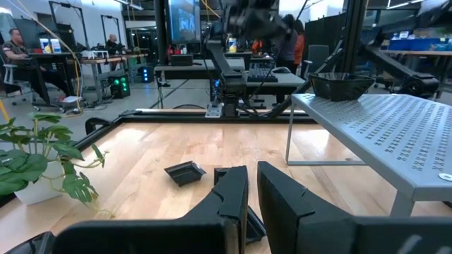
For the jaws to reach the plate at x=185, y=171, they need to travel 9.6 cm left, 17.9 cm down and 30.2 cm forward.
